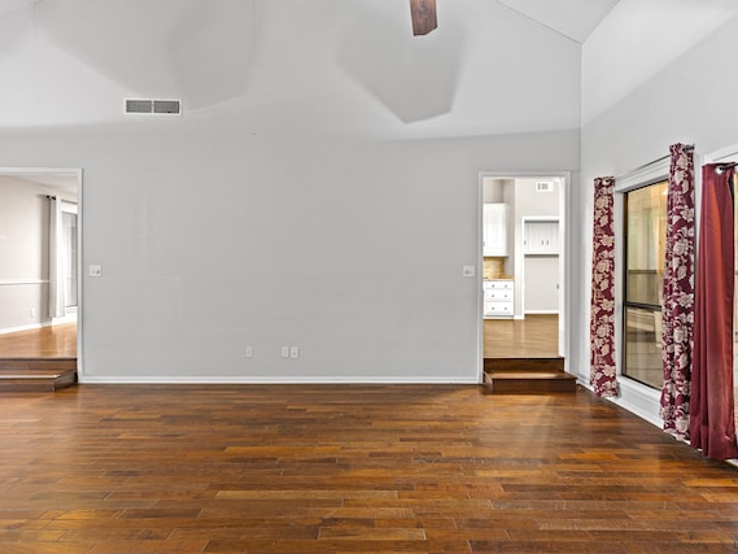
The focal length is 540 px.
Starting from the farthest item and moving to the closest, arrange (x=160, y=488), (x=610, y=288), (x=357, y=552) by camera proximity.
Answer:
(x=610, y=288) → (x=160, y=488) → (x=357, y=552)

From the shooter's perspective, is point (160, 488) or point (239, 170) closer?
point (160, 488)

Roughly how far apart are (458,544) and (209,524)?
120cm

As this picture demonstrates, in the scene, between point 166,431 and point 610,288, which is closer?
point 166,431

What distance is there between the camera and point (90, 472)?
331cm

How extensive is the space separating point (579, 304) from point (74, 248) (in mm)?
10028

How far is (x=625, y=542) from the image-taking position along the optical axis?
243 cm

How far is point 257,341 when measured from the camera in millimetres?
5927

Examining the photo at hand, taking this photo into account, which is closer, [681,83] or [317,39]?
[681,83]

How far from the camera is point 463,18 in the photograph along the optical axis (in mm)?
5882

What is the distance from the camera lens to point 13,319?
9.03m

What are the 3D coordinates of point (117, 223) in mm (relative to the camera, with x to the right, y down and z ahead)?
(-2745, -581, 5900)

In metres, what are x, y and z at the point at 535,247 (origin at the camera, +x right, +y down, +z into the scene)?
(3.35, -0.60, 10.75)

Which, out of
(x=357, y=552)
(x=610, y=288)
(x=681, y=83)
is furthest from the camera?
(x=610, y=288)

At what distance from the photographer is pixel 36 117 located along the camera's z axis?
587 centimetres

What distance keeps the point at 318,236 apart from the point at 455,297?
165cm

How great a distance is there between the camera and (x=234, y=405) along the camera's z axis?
496cm

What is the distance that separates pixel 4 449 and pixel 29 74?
4.14 metres

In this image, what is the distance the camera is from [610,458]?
11.6ft

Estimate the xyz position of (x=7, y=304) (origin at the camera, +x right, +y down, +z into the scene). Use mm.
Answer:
(-5921, 445, 8877)

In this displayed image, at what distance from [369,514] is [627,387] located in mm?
3203

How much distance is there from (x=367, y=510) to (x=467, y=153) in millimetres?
4184

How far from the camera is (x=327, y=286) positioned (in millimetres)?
5918
